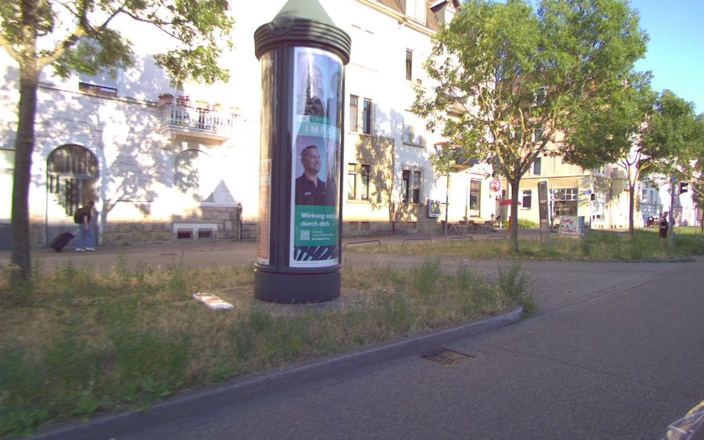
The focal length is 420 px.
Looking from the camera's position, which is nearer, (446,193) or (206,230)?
(206,230)

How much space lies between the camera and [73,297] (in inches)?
221

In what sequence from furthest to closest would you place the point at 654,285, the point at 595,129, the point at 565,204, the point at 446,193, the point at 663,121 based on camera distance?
the point at 565,204, the point at 446,193, the point at 663,121, the point at 595,129, the point at 654,285

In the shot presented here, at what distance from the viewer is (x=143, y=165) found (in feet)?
49.7

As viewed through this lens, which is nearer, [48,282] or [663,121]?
[48,282]

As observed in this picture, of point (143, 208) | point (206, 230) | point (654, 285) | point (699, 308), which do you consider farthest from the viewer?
point (206, 230)

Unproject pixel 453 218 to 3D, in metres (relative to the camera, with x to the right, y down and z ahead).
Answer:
(6.47, -0.10, 27.01)

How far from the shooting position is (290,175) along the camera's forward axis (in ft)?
21.9

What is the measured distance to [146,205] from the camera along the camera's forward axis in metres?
15.2

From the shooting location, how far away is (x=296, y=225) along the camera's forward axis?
679 cm

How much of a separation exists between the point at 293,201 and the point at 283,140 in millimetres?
931

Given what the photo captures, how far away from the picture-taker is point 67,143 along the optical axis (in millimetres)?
13619

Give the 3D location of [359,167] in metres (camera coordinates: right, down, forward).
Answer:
(0.40, -2.59, 21.63)

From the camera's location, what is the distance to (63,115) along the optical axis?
44.4ft

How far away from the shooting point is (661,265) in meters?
13.3

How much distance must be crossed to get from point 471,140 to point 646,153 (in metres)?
15.3

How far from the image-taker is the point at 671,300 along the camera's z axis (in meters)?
7.84

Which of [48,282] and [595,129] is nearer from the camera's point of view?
[48,282]

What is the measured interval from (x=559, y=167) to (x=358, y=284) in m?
41.2

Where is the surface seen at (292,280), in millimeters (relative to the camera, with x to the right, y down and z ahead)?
(-942, 927, 6657)

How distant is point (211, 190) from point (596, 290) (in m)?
13.8

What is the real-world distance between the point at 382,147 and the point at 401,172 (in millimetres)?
2090

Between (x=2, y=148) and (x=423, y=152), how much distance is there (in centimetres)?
1947
